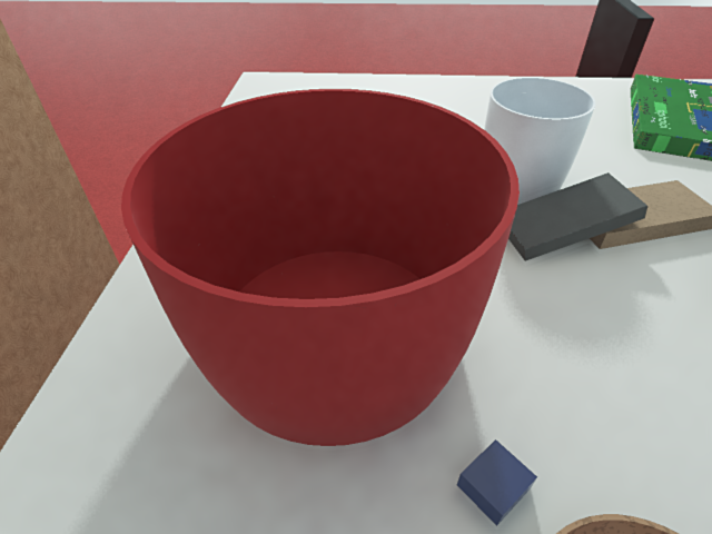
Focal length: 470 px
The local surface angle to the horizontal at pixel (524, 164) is 87°.
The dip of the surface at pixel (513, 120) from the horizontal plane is 90°.
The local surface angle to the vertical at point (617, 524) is 18°.
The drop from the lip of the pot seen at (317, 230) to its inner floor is 0.126 m.
